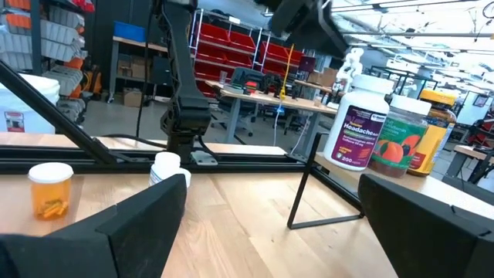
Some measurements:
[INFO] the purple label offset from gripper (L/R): 14.7 cm right
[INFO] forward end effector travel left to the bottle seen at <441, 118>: 27.6 cm
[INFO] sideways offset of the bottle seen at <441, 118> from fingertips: 29.0 cm right
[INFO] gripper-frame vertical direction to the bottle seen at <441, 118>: down
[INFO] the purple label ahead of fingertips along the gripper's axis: 22.8 cm
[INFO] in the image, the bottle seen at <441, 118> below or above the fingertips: above
